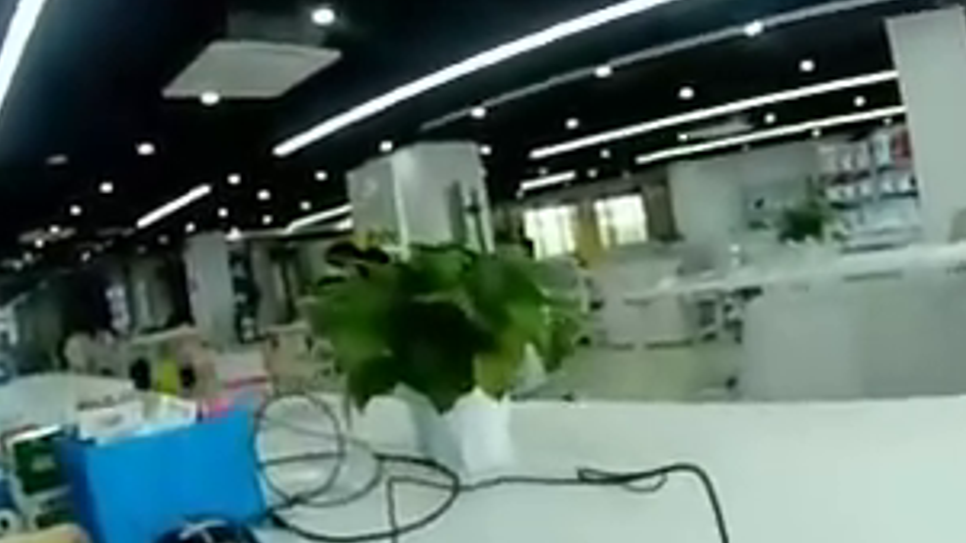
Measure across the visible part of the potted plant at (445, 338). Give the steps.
Physical size ≈ 26.9 cm
Endpoints: (338, 279), (517, 379)
Apparent size = √((517 − 338)² + (379 − 279)²) = 205 px
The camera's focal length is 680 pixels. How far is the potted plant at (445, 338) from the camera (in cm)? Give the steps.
Depth = focal length × physical size / apparent size = 680 × 26.9 / 205 = 89.2 cm
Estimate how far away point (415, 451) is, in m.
1.032
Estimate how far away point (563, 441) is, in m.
0.972
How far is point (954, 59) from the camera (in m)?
4.344
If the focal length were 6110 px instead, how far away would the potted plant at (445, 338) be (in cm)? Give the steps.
Depth = focal length × physical size / apparent size = 6110 × 26.9 / 205 = 801.8 cm
